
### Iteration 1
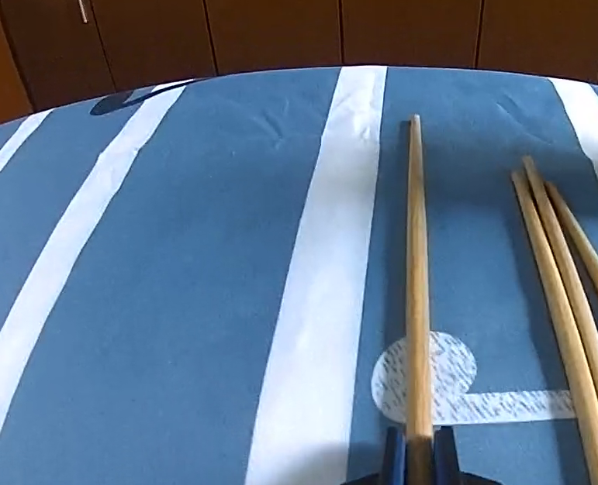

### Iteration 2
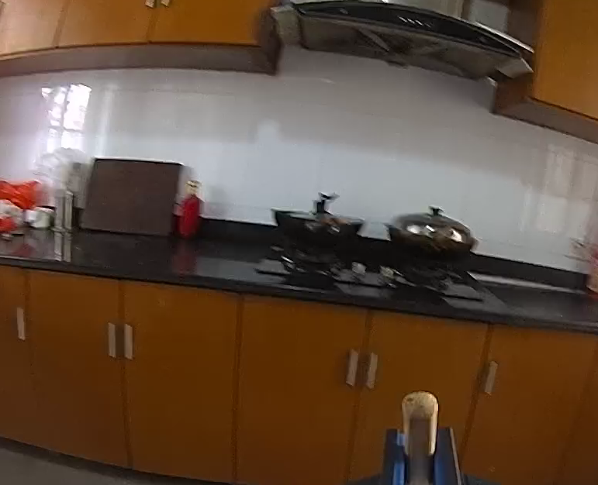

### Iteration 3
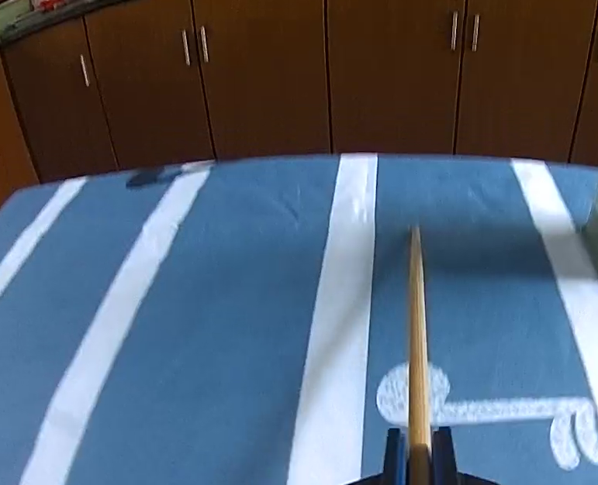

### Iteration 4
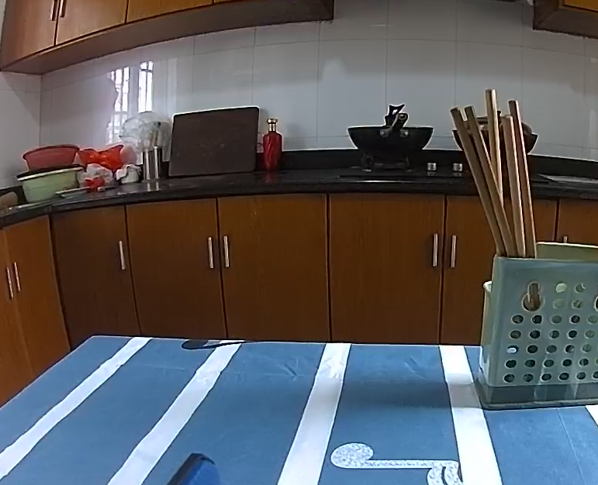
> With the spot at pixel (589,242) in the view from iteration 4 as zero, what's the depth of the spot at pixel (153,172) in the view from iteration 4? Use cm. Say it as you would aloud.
Seventy-seven centimetres
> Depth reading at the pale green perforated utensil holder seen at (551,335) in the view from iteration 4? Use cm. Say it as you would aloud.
Thirty-six centimetres
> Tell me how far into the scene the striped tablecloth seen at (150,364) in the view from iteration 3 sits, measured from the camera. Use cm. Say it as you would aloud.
Twenty-two centimetres
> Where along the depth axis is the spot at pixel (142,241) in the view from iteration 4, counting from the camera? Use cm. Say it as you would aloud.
One hundred sixty-eight centimetres
